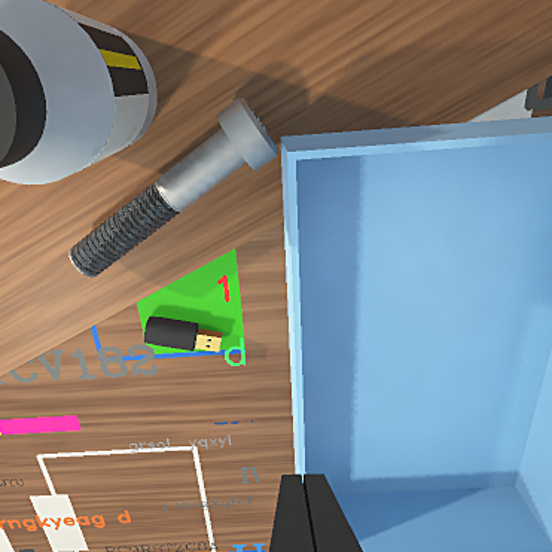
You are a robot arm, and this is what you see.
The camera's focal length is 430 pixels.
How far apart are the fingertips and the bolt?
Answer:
About 11.1 cm.
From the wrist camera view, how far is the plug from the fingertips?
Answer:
My estimate: 11.4 cm.
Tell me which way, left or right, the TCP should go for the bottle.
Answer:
Left, that's it.
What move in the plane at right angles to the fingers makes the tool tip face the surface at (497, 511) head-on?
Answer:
Just 12.6 cm right and 13.4 cm down.
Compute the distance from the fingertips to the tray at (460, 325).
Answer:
About 14.3 cm straight-line.
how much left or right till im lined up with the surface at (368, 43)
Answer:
I'd say 3.2 cm right.
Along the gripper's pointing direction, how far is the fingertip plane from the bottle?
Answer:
1.9 cm more.
